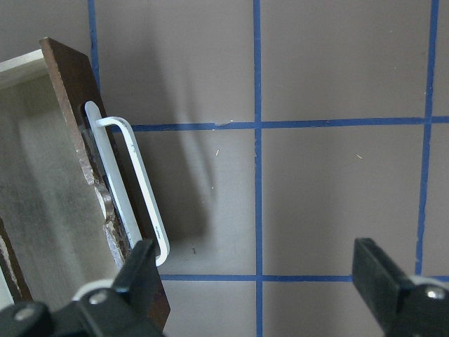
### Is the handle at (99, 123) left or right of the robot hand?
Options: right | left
left

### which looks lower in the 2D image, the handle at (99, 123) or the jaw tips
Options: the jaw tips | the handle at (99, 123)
the jaw tips

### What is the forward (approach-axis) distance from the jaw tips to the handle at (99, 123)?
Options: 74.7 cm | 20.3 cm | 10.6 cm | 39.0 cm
20.3 cm

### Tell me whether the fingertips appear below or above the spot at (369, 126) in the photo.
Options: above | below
below

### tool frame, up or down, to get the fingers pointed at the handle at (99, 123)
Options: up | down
up

